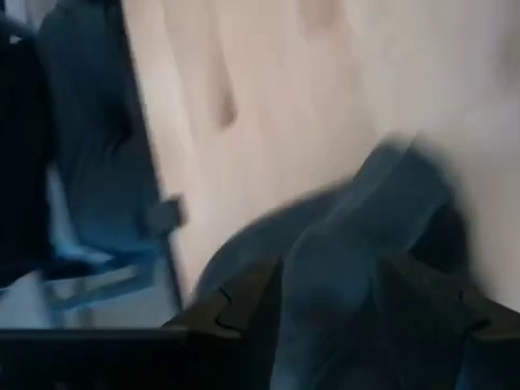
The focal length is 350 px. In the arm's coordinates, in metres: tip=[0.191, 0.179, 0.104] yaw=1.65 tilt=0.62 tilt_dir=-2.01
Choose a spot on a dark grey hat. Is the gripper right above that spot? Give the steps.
Dark grey hat: at (347, 249)
Spot straight below the gripper: (391, 229)
Error right in the picture ≈ -0.019 m
Error up in the picture ≈ -0.011 m
Picture right, in the arm's axes = (cos(yaw), sin(yaw)) = (cos(1.65), sin(1.65)) = (-0.079, 0.997)
Picture up, in the arm's axes = (-sin(yaw), cos(yaw)) = (-0.997, -0.079)
Move = error right × picture right + error up × picture up = -0.019 × (-0.079, 0.997) + (-0.011) × (-0.997, -0.079) = (0.012, -0.018) m
New position = tip + move = (0.191, 0.179) + (0.012, -0.018) = (0.203, 0.161) m
Length of the move = √(0.012² + (-0.018)²) = 0.022 m
Lined up (within 0.02 m)? 0.022 ≥ 0.02, so no
